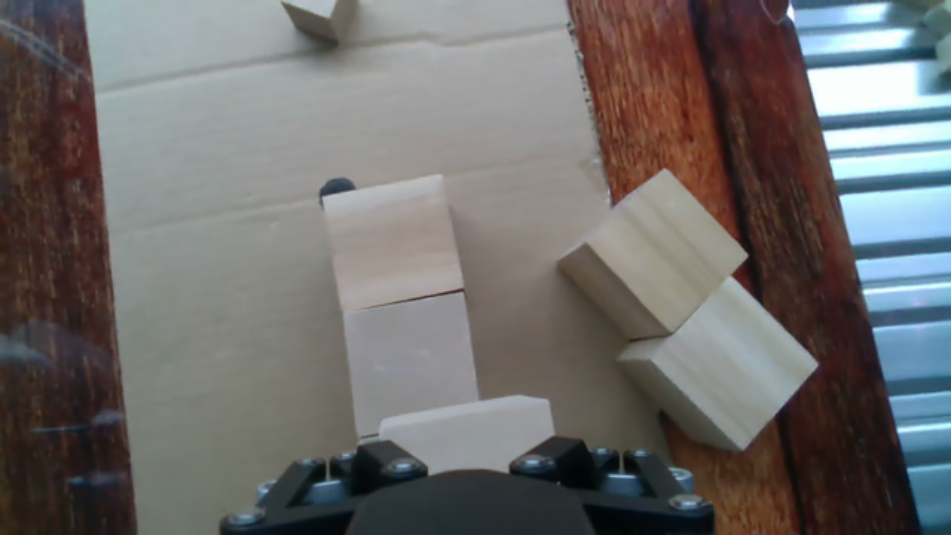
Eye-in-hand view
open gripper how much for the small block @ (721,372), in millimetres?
76 mm
